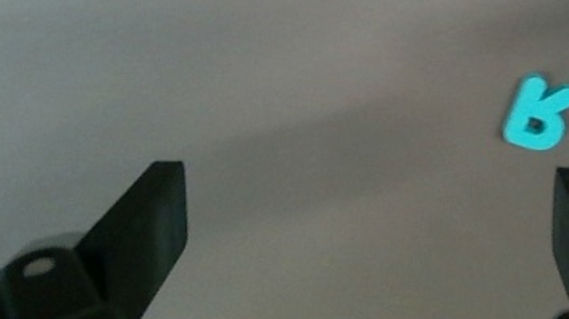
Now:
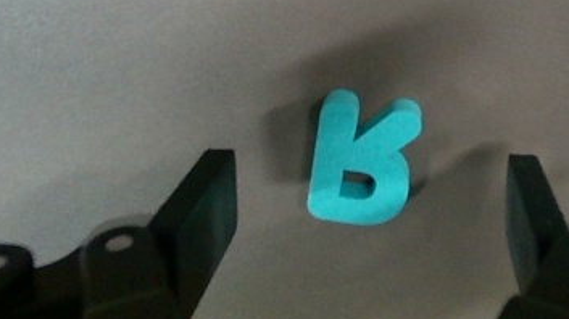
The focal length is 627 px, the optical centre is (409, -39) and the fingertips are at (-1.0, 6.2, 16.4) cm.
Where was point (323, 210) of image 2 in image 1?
[514, 138]
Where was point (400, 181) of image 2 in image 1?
[559, 127]
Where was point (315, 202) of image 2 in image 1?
[509, 132]
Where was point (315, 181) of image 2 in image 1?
[511, 119]
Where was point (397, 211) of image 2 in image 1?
[554, 144]
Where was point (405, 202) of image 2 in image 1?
[559, 140]
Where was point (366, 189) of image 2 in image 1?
[537, 129]
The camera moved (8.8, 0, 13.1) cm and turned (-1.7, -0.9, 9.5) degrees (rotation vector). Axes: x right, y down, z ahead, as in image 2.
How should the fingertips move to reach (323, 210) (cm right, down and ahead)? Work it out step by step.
Same point in image 1: (514, 138)
Lens distortion: small
Without the rotation = (514, 138) rotated by (1.7, 0.9, -9.5) degrees = (549, 98)
Shift in x = 549 - 323 = 226 px
Pixels from centre = 549 - 409 = 140 px
Depth = (focal length * move right - pixels from centre * move ahead) / shift = (627 * 8.8 - 140 * 13.1) / 226 = (5517.6 - 1834) / 226 = 3683.6 / 226 = 16.3 cm
Right of the camera = (x - centre x) * depth / focal length = (323 - 409) * 16.3 / 627 = -2.2 cm
Down from the camera = (y - centre y) * depth / focal length = (210 - (-39)) * 16.3 / 627 = 6.5 cm
Offset = (right, down, depth) - fingertips = (-2.2, 6.5, 16.3) - (-1.0, 6.2, 16.4) = (-1.2, 0.3, -0.1) cm
Between the fingers? yes
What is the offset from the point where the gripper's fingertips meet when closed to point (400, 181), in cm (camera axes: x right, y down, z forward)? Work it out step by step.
Same point in image 1: (559, 127)
Lens distortion: small
Without the rotation = (559, 127) rotated by (1.7, 0.9, -9.5) degrees = (592, 80)
Shift in x = 592 - 400 = 192 px
Pixels from centre = 592 - 409 = 183 px
Depth = (focal length * move right - pixels from centre * move ahead) / shift = (627 * 8.8 - 183 * 13.1) / 192 = (5517.6 - 2397.3) / 192 = 3120.3 / 192 = 16.3 cm
Right of the camera = (x - centre x) * depth / focal length = (400 - 409) * 16.3 / 627 = -0.2 cm
Down from the camera = (y - centre y) * depth / focal length = (181 - (-39)) * 16.3 / 627 = 5.7 cm
Offset = (right, down, depth) - fingertips = (-0.2, 5.7, 16.3) - (-1.0, 6.2, 16.4) = (0.8, -0.5, -0.1) cm
Between the fingers? yes
